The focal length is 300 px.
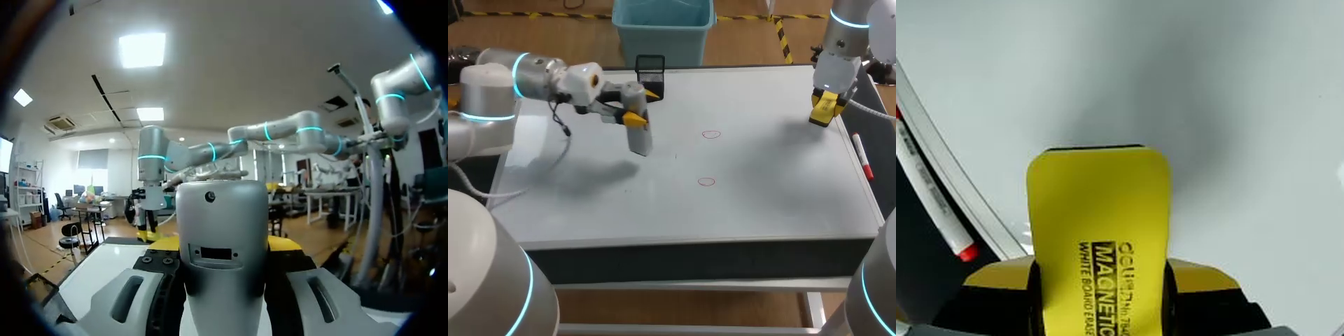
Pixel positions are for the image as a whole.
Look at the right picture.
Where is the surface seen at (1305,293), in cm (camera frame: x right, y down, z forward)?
(14.8, 10.4, 18.7)

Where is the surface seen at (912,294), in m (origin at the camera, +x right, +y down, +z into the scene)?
(-0.158, 0.105, 0.173)

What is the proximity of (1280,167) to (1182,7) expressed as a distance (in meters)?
0.12

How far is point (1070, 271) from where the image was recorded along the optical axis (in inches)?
3.68

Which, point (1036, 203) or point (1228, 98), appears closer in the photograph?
point (1036, 203)

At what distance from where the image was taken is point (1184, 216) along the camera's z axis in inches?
6.85

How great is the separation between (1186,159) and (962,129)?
13.7 cm

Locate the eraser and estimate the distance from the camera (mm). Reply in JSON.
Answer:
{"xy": [1098, 211], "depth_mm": 92}

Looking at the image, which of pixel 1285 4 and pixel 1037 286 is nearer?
pixel 1037 286

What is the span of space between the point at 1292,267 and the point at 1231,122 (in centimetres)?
12.0

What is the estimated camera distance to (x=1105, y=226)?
0.09m

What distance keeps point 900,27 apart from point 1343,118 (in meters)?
0.34

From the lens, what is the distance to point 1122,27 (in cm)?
16.1

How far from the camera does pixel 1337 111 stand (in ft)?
0.57

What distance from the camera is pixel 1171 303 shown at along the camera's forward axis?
0.283 ft

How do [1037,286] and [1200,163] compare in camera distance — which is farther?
[1200,163]

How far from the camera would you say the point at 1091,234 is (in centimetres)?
9.3

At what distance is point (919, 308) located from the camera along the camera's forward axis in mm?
175
